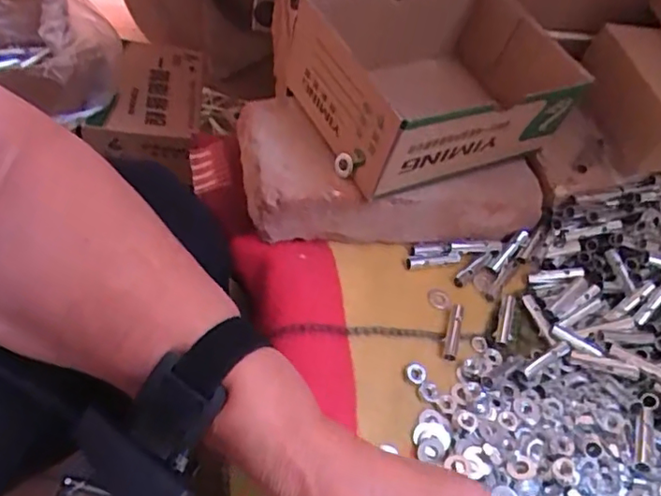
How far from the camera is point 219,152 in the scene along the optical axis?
0.512m

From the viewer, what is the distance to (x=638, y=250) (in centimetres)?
45.1

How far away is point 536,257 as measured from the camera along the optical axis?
18.51 inches

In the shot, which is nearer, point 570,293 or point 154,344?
point 154,344

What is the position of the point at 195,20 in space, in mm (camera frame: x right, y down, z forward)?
(-229, -386, 1004)

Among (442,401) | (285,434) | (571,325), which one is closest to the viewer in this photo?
(285,434)

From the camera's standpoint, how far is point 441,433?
37.2cm

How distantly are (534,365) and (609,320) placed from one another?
7.5cm

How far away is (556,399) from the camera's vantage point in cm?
39.7

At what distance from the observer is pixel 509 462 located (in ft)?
1.178

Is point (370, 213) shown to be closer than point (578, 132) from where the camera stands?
Yes

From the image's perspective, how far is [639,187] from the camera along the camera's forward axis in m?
0.483

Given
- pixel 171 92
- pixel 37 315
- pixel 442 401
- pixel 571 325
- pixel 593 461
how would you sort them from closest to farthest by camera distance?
pixel 37 315, pixel 593 461, pixel 442 401, pixel 571 325, pixel 171 92

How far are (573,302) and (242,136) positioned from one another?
285 millimetres

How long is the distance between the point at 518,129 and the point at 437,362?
179 mm

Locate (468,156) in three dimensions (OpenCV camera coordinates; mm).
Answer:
(101, -67, 432)

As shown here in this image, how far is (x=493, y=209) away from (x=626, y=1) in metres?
0.288

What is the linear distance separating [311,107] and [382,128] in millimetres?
89

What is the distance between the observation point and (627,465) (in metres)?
0.350

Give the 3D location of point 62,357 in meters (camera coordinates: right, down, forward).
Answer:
(-0.137, 0.056, 0.303)

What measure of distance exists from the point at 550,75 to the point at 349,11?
22.0 cm

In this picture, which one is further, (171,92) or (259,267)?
(171,92)

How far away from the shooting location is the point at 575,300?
0.456 metres
